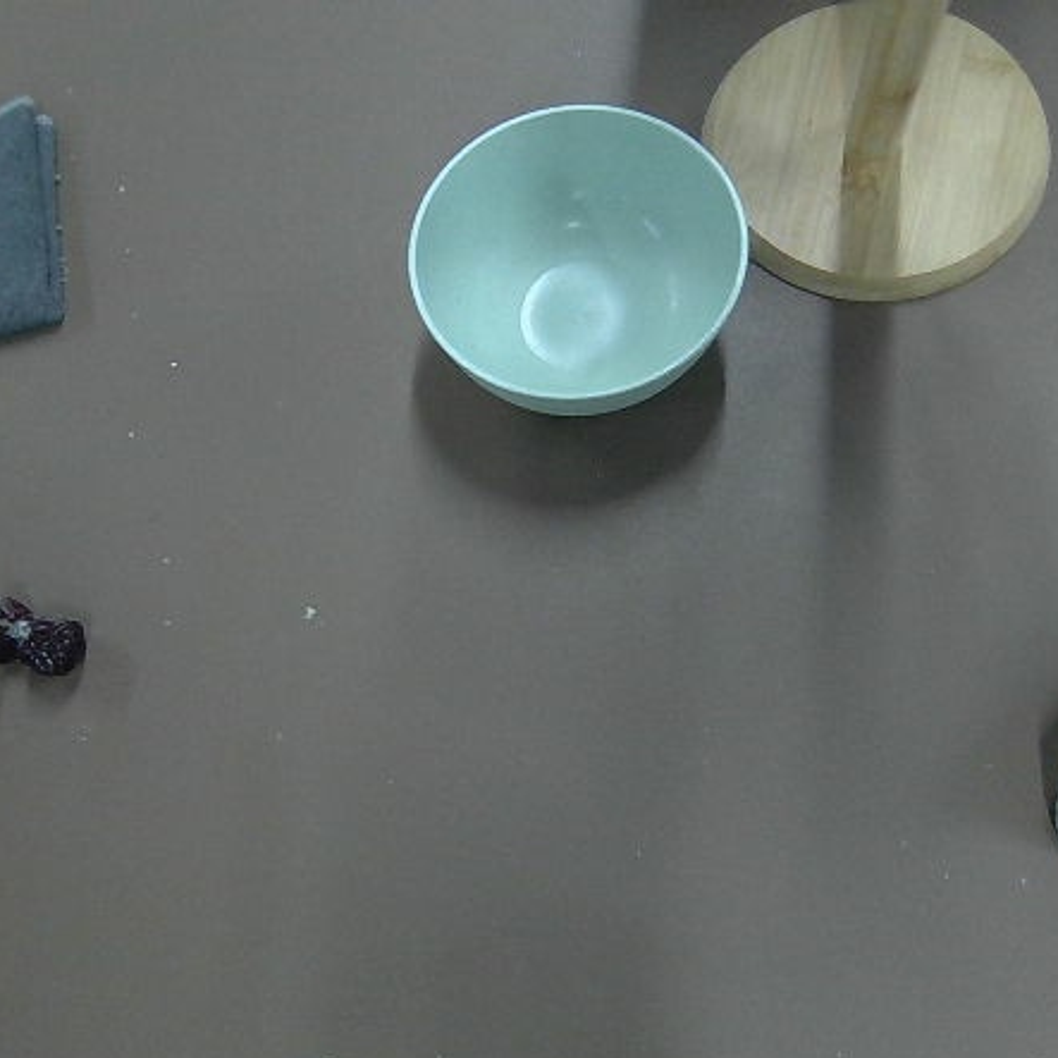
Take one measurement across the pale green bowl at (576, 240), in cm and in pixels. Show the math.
True size: about 13.0 cm
Edge pixels: (465, 369), (693, 141)
Size in pixels = sqrt((693 - 465)^2 + (369 - 141)^2) = 322 px
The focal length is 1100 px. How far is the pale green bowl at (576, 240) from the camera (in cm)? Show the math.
Distance = focal length * true size / size in pixels = 1100 * 13.0 / 322 = 44.4 cm
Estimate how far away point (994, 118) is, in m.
0.485
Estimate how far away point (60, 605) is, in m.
0.478
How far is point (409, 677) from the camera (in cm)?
45.3
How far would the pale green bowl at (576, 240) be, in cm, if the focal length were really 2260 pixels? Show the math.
Distance = focal length * true size / size in pixels = 2260 * 13.0 / 322 = 91.2 cm
